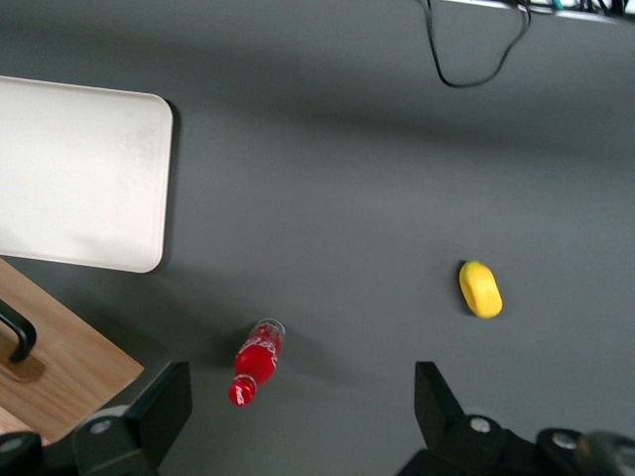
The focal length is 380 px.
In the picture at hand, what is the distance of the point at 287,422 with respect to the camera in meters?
0.620

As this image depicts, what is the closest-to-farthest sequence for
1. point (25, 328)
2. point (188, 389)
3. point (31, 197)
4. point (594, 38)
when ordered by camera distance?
point (188, 389) < point (25, 328) < point (594, 38) < point (31, 197)

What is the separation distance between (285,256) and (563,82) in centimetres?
48.2

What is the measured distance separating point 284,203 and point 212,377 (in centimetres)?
30.4

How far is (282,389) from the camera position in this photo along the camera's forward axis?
24.16 inches

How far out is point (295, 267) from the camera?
0.591 m

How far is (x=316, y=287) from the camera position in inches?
23.35

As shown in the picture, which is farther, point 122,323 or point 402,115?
point 122,323

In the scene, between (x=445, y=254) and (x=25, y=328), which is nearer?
(x=25, y=328)

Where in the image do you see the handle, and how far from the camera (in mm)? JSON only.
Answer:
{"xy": [26, 335], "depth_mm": 327}

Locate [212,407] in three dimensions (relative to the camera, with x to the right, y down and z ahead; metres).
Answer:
(-0.179, 0.276, 0.620)

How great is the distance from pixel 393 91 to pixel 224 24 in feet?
0.869

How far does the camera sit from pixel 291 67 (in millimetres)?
558

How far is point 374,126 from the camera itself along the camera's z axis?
1.851 feet

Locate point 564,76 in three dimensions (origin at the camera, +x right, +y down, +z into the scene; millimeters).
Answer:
(352, -235, 550)

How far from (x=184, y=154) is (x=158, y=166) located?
4.4 centimetres

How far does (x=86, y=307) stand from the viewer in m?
0.607

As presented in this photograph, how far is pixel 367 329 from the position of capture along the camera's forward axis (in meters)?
0.599
